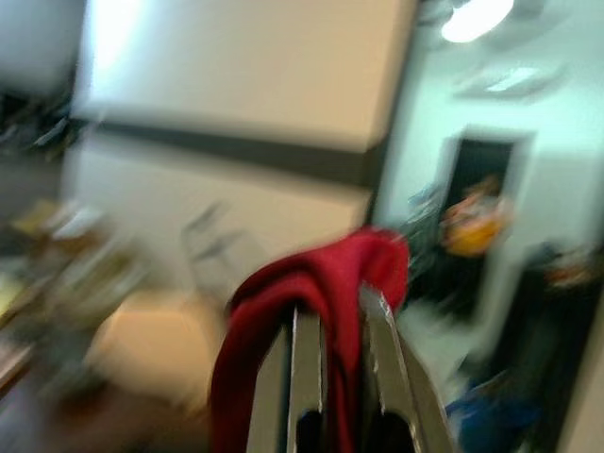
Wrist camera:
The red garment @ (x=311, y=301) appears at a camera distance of 85 mm.
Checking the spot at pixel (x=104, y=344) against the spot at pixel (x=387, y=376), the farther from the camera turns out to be the spot at pixel (x=104, y=344).
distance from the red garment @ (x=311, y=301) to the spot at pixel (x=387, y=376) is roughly 23 mm
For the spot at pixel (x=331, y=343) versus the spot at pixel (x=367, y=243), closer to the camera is the spot at pixel (x=331, y=343).
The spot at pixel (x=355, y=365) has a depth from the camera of 78 mm.
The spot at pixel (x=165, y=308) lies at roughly 894 mm from the camera.
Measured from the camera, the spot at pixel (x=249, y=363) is 97 mm away.
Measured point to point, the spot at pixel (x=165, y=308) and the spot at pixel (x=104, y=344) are 145 mm apart.
